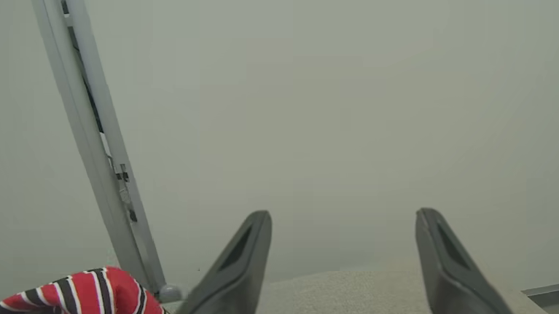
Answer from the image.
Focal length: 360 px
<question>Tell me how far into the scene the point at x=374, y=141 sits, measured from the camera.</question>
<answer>It's roughly 0.668 m from the lens.</answer>
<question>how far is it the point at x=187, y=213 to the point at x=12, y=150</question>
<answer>Around 0.299 m, point to point.</answer>
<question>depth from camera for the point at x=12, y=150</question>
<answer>The depth is 0.675 m.</answer>
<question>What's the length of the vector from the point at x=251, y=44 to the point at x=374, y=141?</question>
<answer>My estimate is 0.275 m.</answer>
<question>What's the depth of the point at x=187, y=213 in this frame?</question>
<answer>Maybe 0.708 m.</answer>
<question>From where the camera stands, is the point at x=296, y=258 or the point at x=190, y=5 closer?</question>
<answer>The point at x=190, y=5, it seems.</answer>
